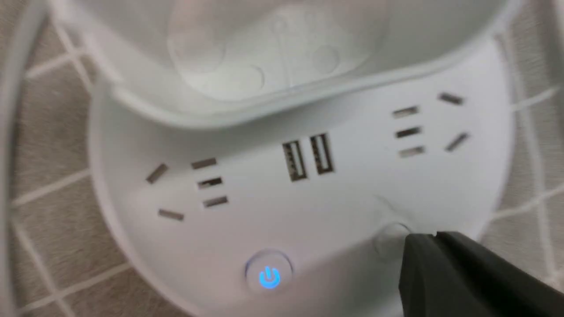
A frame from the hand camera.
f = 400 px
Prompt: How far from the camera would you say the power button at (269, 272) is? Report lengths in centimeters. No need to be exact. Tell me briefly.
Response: In camera coordinates, the power button at (269, 272) has a depth of 13 centimeters.

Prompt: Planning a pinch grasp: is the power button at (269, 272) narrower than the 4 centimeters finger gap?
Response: Yes.

